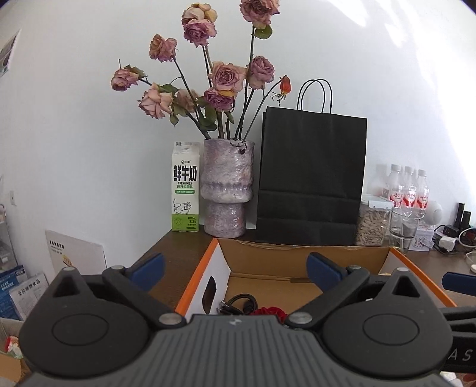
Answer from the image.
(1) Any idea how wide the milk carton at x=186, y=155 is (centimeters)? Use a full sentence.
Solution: The milk carton at x=186, y=155 is roughly 7.0 cm across.
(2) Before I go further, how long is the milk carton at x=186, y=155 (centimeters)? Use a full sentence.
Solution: A ruler laid along the milk carton at x=186, y=155 would read about 23.1 cm.
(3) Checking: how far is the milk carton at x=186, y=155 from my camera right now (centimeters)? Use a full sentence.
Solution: From the look of it, the milk carton at x=186, y=155 is 53.9 cm from the camera.
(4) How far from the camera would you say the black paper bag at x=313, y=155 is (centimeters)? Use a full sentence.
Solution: The distance between the lens and the black paper bag at x=313, y=155 is 49.2 cm.
